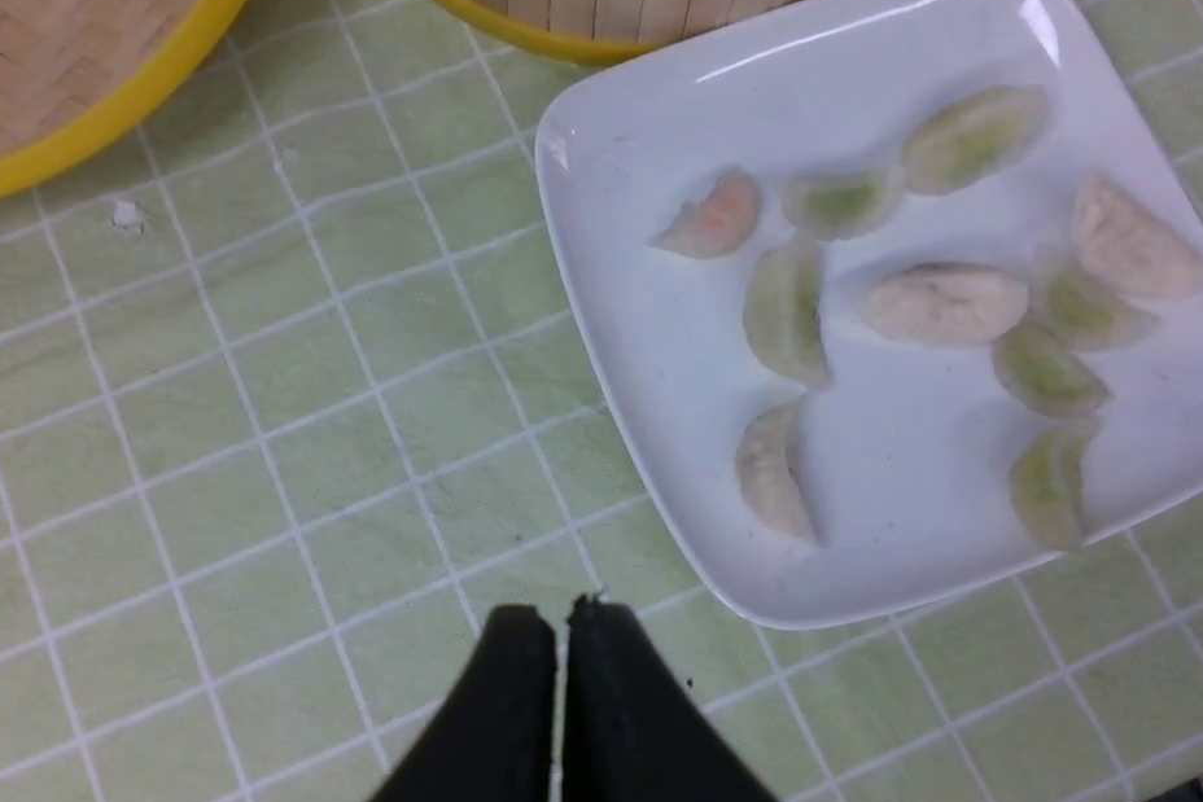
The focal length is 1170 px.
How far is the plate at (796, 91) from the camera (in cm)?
45.7
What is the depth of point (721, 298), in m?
0.46
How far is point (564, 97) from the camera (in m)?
0.46
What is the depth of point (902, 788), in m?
0.41
